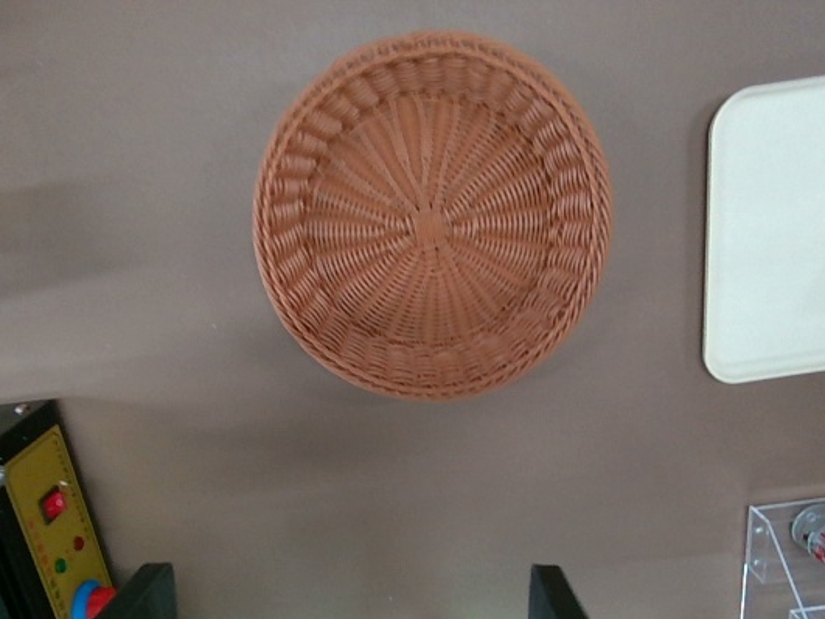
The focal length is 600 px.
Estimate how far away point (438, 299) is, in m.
0.56
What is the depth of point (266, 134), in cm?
51.6
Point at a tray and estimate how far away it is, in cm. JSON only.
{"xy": [802, 226], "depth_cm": 55.2}
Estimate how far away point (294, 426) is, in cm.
60.8
